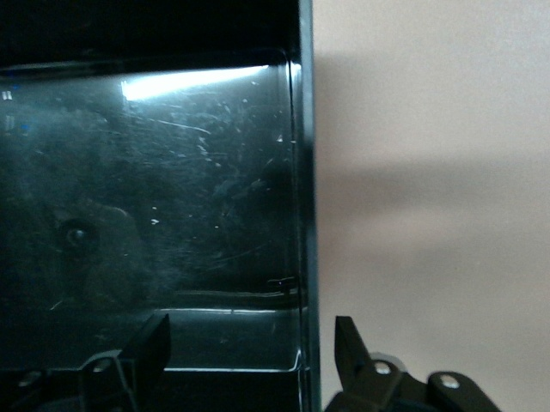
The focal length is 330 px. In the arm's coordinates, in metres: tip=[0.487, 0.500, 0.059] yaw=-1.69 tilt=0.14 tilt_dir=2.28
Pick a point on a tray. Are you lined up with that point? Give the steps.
Tray: at (155, 172)
Going straight down, the gripper lands at: (268, 277)
Offset right in the picture: about -0.072 m
Offset up in the picture: about 0.071 m
Picture right, in the arm's axes = (cos(yaw), sin(yaw)) = (cos(-1.69), sin(-1.69)) = (-0.119, -0.993)
Picture up, in the arm's axes = (-sin(yaw), cos(yaw)) = (0.993, -0.119)
Move = offset right * picture right + offset up * picture up = -0.072 * (-0.119, -0.993) + 0.071 * (0.993, -0.119) = (0.079, 0.063) m
New position = tip + move = (0.487, 0.500) + (0.079, 0.063) = (0.566, 0.563) m
Length of the move = sqrt(0.079^2 + 0.063^2) = 0.101 m
Lined up (within 0.02 m)? 0.101 >= 0.02, so no
